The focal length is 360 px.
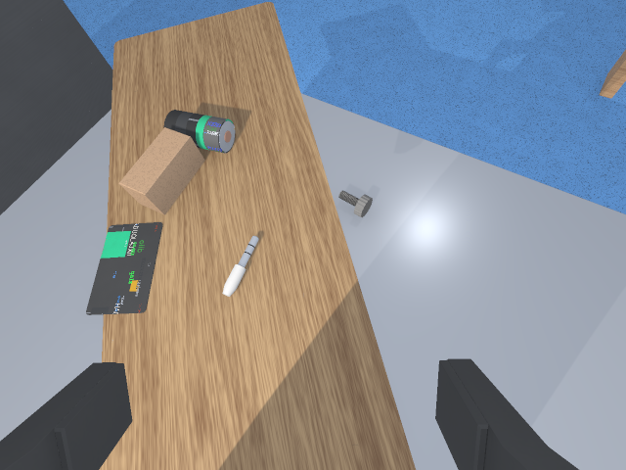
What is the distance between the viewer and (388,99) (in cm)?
143.2

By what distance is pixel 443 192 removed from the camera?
0.320m

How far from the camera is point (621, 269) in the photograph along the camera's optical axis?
0.897 feet

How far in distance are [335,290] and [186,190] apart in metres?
0.178

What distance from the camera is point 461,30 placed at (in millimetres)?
1557

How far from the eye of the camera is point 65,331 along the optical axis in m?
0.303

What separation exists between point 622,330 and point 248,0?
2.092 meters

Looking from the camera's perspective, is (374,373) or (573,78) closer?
(374,373)

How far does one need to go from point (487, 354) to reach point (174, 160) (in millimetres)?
302

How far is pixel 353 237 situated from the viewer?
12.23 inches

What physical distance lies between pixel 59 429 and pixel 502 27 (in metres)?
1.933

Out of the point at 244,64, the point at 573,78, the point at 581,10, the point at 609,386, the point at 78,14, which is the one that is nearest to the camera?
the point at 609,386

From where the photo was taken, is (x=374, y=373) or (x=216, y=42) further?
(x=216, y=42)

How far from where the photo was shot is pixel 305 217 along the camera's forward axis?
0.324 m

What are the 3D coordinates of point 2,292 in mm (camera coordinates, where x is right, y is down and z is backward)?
(-282, 52, -326)

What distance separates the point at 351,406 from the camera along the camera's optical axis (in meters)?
0.253

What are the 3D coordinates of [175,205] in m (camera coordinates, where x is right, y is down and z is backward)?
(-0.132, -0.029, -0.346)
